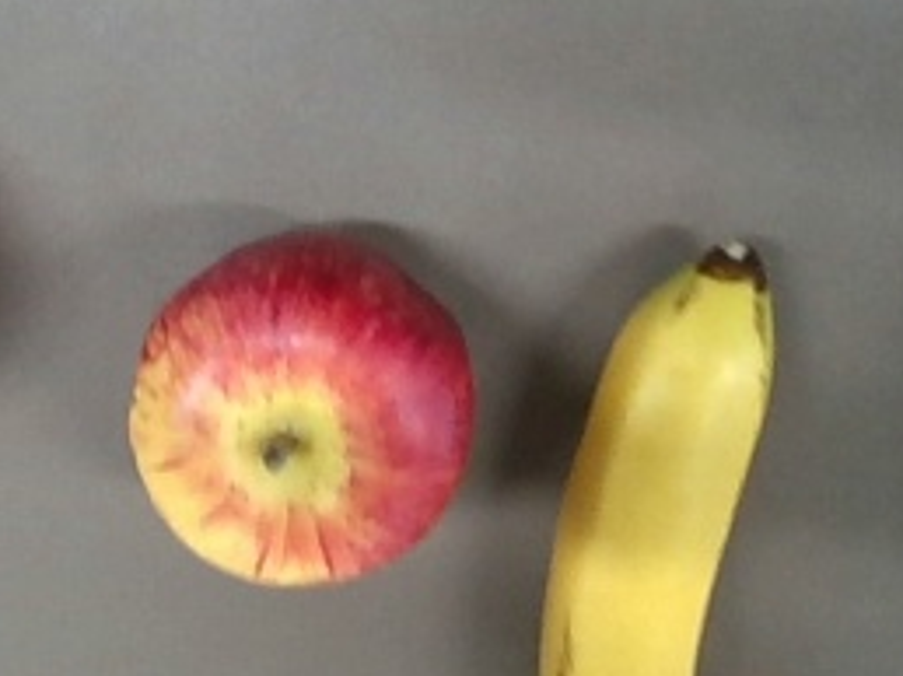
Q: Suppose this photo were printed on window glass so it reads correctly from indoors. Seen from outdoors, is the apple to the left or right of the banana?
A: right
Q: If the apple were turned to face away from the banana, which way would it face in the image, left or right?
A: left
